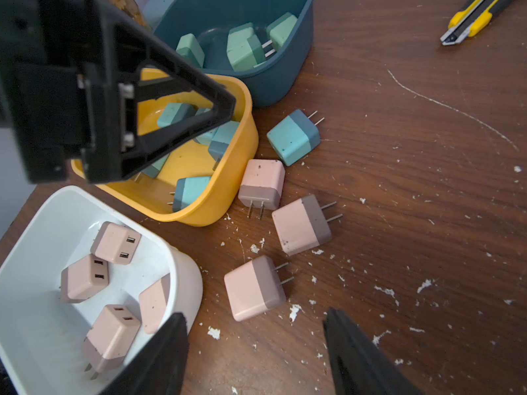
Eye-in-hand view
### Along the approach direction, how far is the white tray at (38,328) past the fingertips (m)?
0.103 m

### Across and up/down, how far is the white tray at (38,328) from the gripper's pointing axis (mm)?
Left by 247 mm, then down by 153 mm

